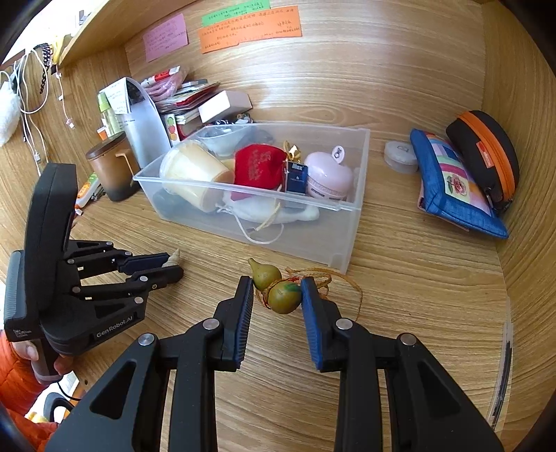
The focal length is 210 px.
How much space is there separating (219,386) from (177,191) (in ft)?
0.598

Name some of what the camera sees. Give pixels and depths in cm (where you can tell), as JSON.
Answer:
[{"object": "shell", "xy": [174, 259], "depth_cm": 20.4}, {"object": "brown mug", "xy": [111, 170], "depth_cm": 28.1}, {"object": "small olive gourd charm", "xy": [280, 292], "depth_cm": 11.0}, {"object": "clear plastic bin", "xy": [361, 167]}, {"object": "blue pouch", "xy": [452, 188], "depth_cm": 16.4}, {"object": "black-orange case", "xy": [487, 153]}]

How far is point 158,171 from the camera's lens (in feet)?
0.815

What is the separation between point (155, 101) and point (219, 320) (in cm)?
42.5

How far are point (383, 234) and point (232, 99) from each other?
31.5 centimetres

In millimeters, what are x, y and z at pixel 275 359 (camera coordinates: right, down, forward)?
(1, 93, 137)

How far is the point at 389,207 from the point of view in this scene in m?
0.237

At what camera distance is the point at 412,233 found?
0.204 m

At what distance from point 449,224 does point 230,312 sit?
26.9cm

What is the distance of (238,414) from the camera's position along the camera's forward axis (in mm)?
107

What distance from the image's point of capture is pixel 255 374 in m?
0.130

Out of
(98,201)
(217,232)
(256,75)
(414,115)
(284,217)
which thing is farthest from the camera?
(98,201)

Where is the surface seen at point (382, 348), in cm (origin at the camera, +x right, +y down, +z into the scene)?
(4.1, 4.5, 6.6)

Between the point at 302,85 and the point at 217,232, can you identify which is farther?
the point at 302,85

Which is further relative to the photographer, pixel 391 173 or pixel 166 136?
pixel 166 136

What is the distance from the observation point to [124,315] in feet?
0.365

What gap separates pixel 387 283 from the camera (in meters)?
0.168

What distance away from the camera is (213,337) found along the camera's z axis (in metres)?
0.072
